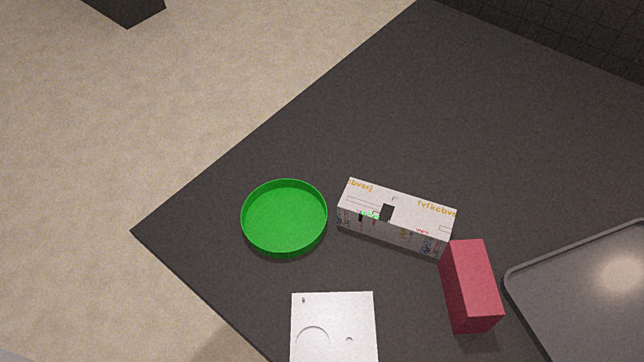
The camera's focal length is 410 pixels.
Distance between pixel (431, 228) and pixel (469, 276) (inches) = 3.9 inches
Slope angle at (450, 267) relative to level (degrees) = 90 deg
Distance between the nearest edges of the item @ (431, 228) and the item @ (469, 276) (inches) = 0.3 inches
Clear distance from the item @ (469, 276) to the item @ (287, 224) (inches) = 7.7 inches
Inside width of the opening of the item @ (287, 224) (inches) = 5.7 inches
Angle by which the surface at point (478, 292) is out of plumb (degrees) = 90 deg
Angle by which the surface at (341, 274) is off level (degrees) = 0 deg
